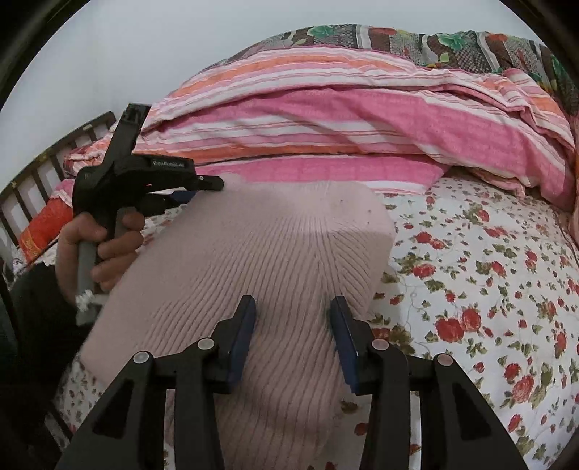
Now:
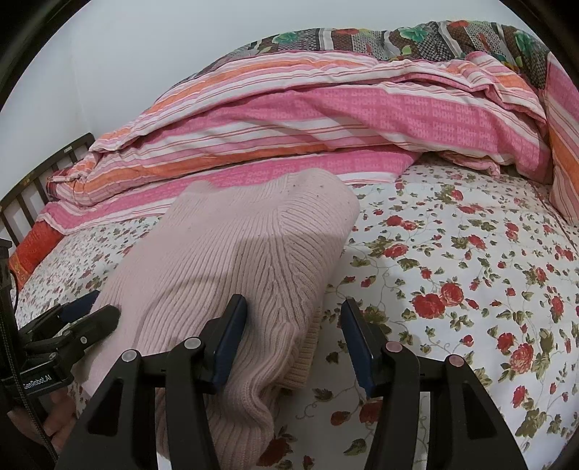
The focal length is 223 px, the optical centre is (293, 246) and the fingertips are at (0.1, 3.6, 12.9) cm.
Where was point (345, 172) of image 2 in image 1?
[377, 179]
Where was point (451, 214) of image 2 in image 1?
[477, 236]
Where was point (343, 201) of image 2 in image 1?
[383, 219]
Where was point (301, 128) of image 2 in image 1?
[336, 129]
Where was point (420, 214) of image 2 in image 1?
[448, 233]
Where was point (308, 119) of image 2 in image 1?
[343, 121]
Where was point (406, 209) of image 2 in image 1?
[435, 225]
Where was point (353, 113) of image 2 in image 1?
[391, 120]
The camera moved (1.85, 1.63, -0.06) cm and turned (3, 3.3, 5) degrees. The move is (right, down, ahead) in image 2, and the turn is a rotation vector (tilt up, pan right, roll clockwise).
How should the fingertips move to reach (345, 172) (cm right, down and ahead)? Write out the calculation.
In image 1: (377, 179)
Lens distortion: too large to triangulate
Depth by eye ≈ 28.7 cm
Right of the camera ≈ 7.1 cm
Down from the camera ≈ -10.1 cm
Offset = (right, down, depth) − fingertips = (7.1, -10.1, 28.7) − (0.1, 3.6, 12.9) = (7.0, -13.7, 15.8) cm
Would closing now pinch that exact spot? no
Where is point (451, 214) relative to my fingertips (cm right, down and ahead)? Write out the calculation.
In image 1: (477, 236)
Lens distortion: large, but it mostly cancels out here
Corrected for the turn = (477, 236) rotated by (-3, -3.3, -5) degrees = (455, 233)
Disparity in y = 233 − 214 = 19 px
Pixels from centre = 233 − 246 = -13 px
Depth = (focal length × move down − pixels from centre × move ahead) ÷ disparity = (223 × 1.63 − (-13) × (-0.06)) ÷ 19 = (363.49 − 0.78) ÷ 19 = 362.71 ÷ 19 = 19.1 cm
Right of the camera ≈ 16.7 cm
Down from the camera ≈ -3.4 cm
Offset = (right, down, depth) − fingertips = (16.7, -3.4, 19.1) − (0.1, 3.6, 12.9) = (16.6, -7.0, 6.2) cm
Would closing now pinch that exact spot? no
